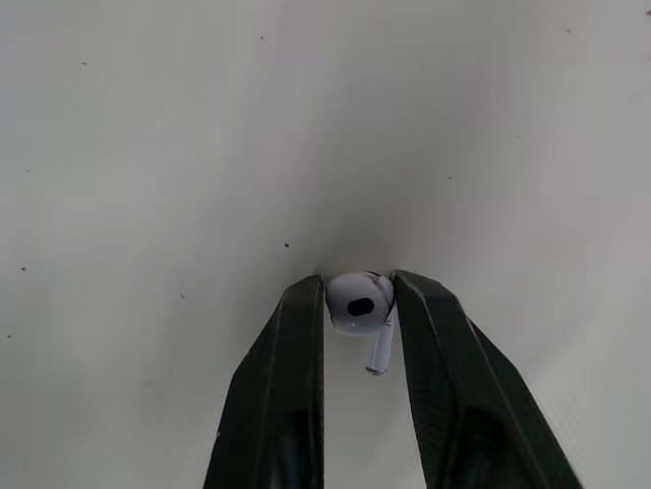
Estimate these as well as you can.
Guess how far the spot at column 96, row 63 is from the lens. Use a full sentence. Answer: The camera sees the spot at column 96, row 63 at a depth of 8.0 cm.
Distance of the spot at column 534, row 124 relative to the spot at column 131, row 387? Use a full sentence. Answer: The vector from the spot at column 131, row 387 to the spot at column 534, row 124 has a length of 12.2 cm.
Tell me how far into the scene the spot at column 442, row 206 sits, measured from the camera. Use a full sentence. Answer: The spot at column 442, row 206 is at a depth of 9.6 cm.
Please report the distance between the lens and the spot at column 328, row 162. Use a full sentence. Answer: Along the camera's viewing axis, the spot at column 328, row 162 is 9.0 cm out.
Give me the range from the camera to the spot at column 534, row 124. Use a full sentence. Answer: The spot at column 534, row 124 lies at roughly 8.9 cm from the camera.
